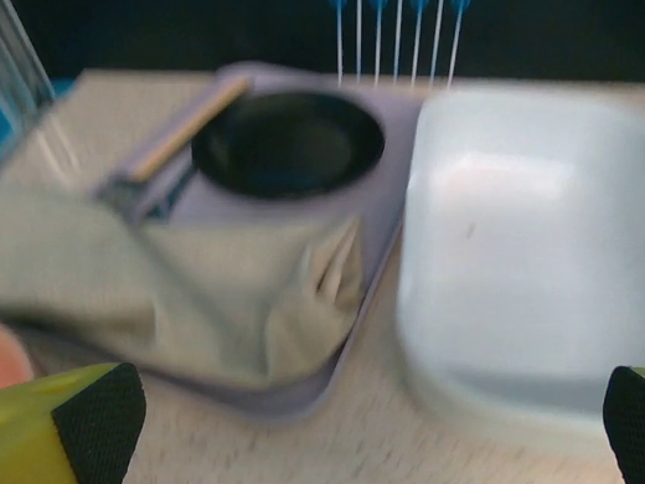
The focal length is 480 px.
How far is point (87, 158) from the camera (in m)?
0.39
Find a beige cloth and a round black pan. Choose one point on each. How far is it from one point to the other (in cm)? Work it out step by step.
Beige cloth: at (180, 291), depth ≈ 25.7 cm
Round black pan: at (288, 144), depth ≈ 38.7 cm
Difference in the image plane ≈ 10.3 cm
Depth difference = 38.7 - 25.7 = 13.0 cm
Total distance = √(difference in the image plane² + depth difference²) = √(10.3² + 13.0²) = 16.6 cm
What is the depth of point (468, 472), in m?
0.23
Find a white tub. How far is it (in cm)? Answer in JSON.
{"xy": [564, 252], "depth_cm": 32.5}
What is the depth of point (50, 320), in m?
0.25
